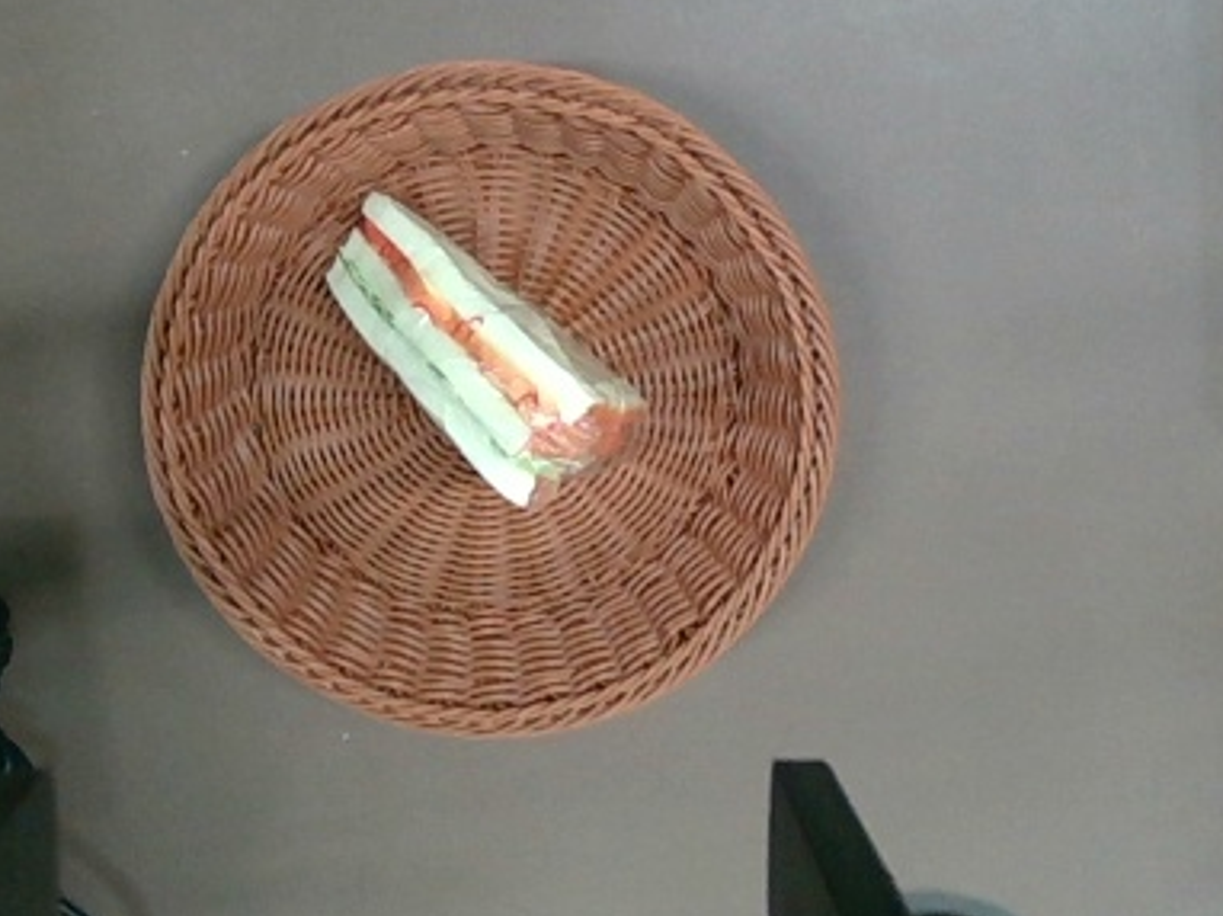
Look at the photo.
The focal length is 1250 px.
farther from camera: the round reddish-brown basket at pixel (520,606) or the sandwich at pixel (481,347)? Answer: round reddish-brown basket
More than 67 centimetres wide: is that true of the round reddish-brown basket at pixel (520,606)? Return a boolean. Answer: False
